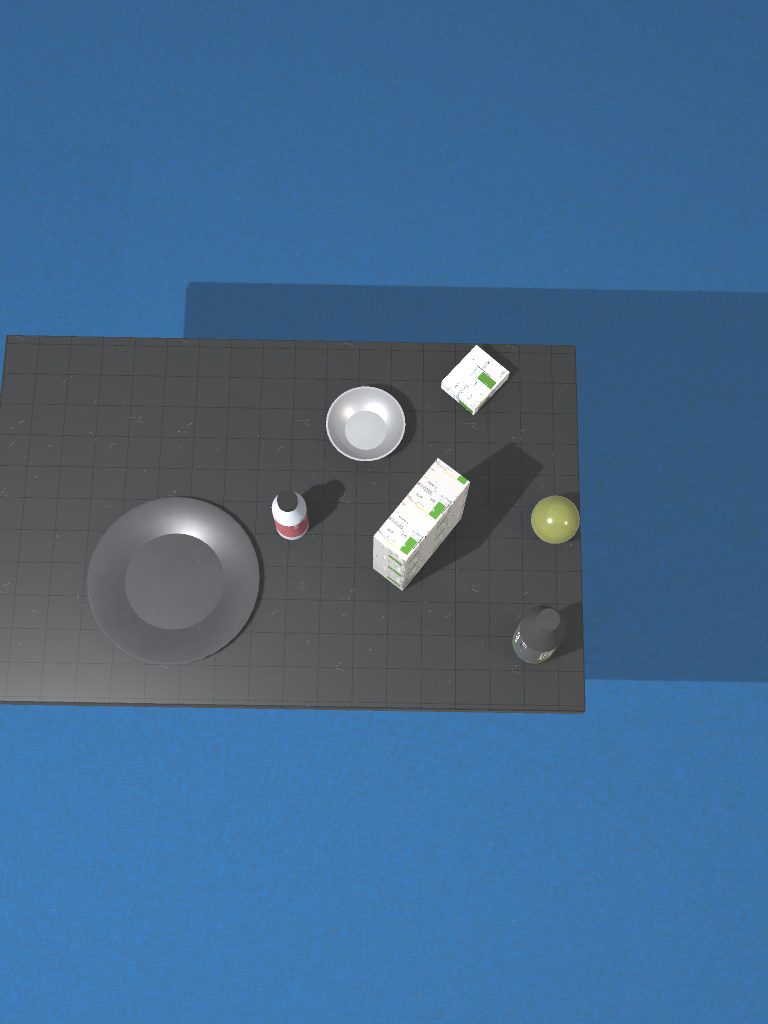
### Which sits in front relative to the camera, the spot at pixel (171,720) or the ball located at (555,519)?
ball located at (555,519)

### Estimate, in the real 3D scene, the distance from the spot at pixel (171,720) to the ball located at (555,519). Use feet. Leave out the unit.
4.1

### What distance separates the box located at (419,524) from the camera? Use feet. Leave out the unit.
6.1

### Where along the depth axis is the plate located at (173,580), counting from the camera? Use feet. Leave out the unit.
6.6

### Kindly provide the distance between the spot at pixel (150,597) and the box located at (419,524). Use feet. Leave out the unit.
1.5

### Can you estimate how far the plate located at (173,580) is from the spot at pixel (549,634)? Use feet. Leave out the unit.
1.9

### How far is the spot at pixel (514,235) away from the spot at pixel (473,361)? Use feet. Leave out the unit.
4.0

